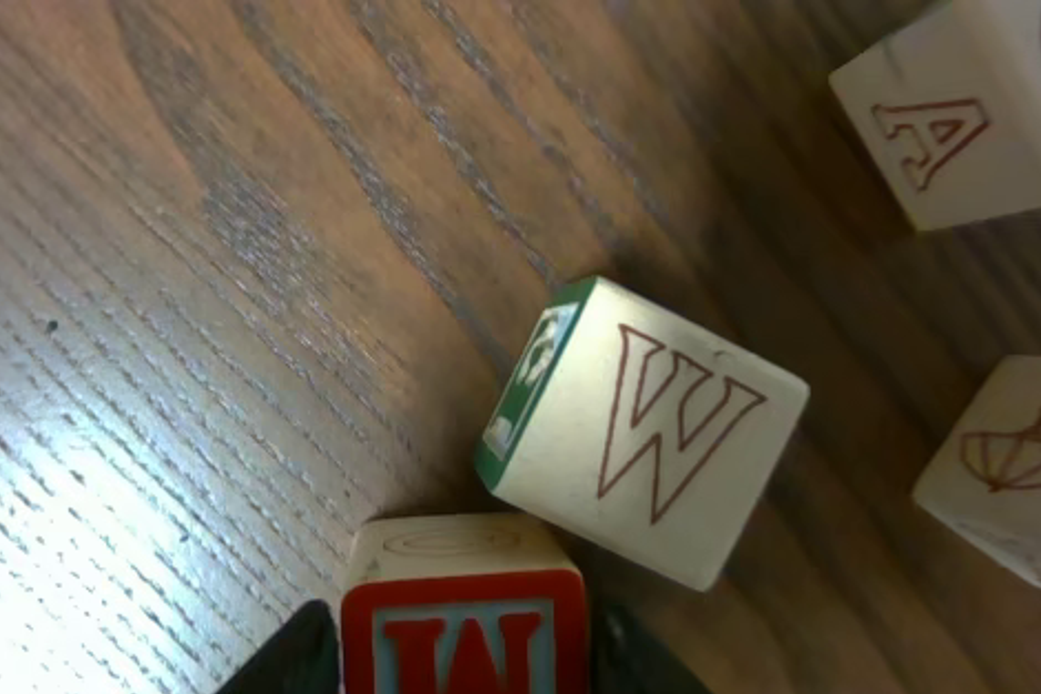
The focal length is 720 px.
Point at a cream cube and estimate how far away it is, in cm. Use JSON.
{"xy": [1004, 98], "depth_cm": 9.0}
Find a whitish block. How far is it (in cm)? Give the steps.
Position in the image: (641, 424)
Endpoints: (586, 535), (691, 324)
Span in pixels = sqrt((691 - 586)**2 + (535 - 324)**2) = 236 px
Actual span ~ 2.8 cm
Distance from the camera = focal length * actual span / span in pixels = 720 * 2.8 / 236 = 8.5 cm
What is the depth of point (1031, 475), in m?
0.104
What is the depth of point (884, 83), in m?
0.104
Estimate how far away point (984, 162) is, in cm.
9.8
